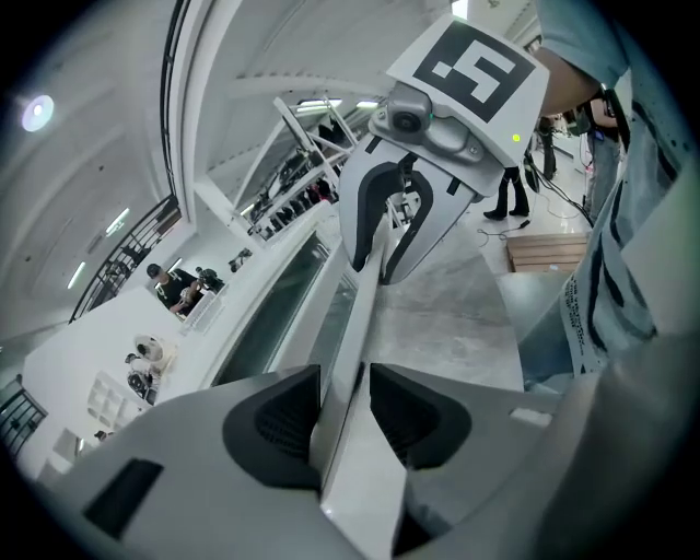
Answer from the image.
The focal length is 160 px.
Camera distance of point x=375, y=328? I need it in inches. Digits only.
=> 14.9
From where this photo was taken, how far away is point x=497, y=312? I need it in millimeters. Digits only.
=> 231
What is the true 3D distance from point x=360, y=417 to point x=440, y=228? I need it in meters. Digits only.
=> 0.316
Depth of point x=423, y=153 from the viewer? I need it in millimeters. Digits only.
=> 93
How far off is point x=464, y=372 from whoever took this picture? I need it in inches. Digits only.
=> 8.2
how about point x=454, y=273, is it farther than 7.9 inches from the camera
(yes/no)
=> Yes
